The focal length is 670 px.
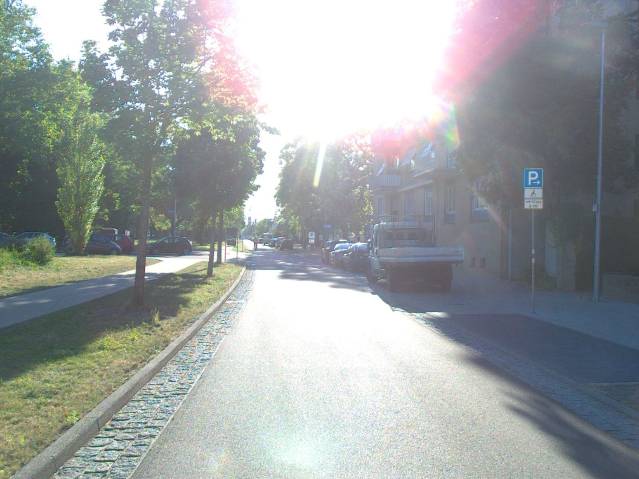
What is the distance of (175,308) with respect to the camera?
13115 millimetres

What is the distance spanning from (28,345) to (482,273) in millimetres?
22696

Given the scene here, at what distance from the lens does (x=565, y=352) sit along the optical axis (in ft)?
31.3

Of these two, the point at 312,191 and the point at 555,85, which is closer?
the point at 555,85

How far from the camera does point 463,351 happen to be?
9.46m

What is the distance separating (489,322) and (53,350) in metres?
8.26

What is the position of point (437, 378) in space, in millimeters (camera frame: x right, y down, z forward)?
(1302, 1457, 7308)

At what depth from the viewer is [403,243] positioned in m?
23.5

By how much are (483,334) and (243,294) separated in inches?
355

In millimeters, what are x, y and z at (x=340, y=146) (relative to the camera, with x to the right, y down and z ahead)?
(2322, -9940, 74513)

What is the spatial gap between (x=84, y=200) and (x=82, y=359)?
29384mm

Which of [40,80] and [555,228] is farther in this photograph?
[40,80]

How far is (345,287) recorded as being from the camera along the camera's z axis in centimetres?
2156

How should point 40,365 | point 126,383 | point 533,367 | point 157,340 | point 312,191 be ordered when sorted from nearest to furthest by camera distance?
point 126,383, point 40,365, point 533,367, point 157,340, point 312,191

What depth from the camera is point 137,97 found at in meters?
11.5

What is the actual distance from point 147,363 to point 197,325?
3.80m

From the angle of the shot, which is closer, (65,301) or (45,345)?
(45,345)

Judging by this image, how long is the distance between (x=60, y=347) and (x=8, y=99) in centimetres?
5411

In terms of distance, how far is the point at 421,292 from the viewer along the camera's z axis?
20278 millimetres

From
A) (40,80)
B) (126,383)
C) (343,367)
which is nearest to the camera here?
(126,383)

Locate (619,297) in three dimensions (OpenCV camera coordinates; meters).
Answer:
(8.17, 1.51, 18.05)

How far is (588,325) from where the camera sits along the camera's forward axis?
12510 mm

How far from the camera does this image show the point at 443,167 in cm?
3459
